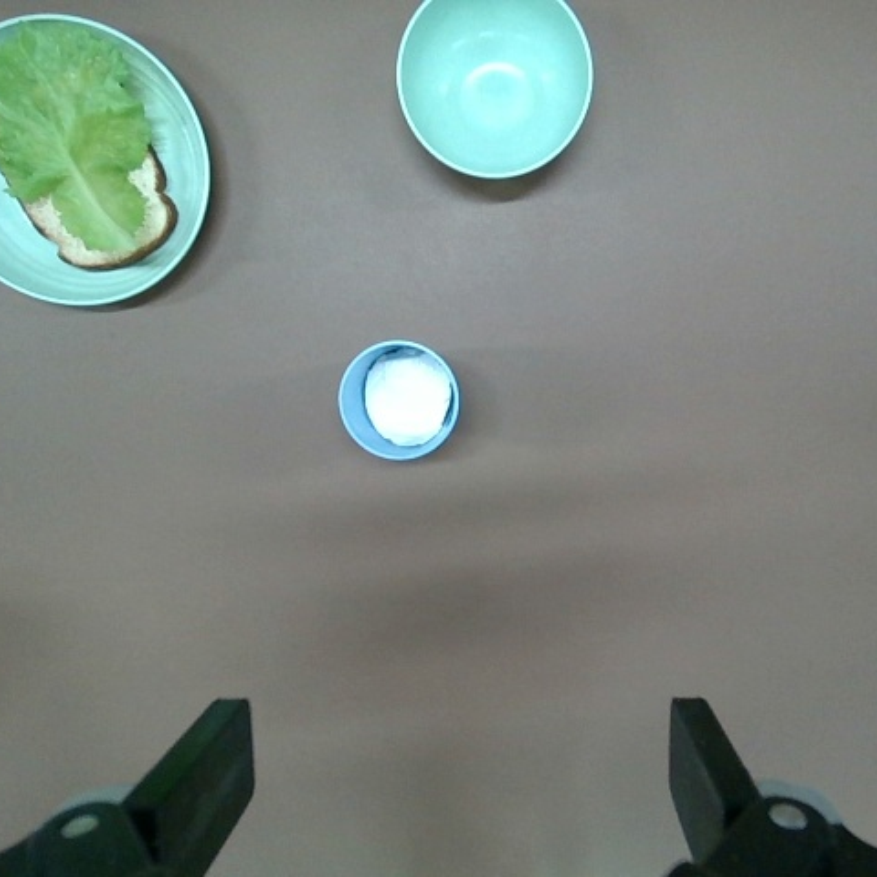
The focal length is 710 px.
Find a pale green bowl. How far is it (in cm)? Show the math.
Pixel: (492, 72)
Endpoints: (399, 89), (591, 89)
Span in the image = 591 - 399 = 192 px
Real span ≈ 13.6 cm
Distance = focal length · real span / span in the image = 710 · 13.6 / 192 = 50.3 cm
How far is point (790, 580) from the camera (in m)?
0.61
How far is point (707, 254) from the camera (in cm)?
56.1
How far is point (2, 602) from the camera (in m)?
0.58
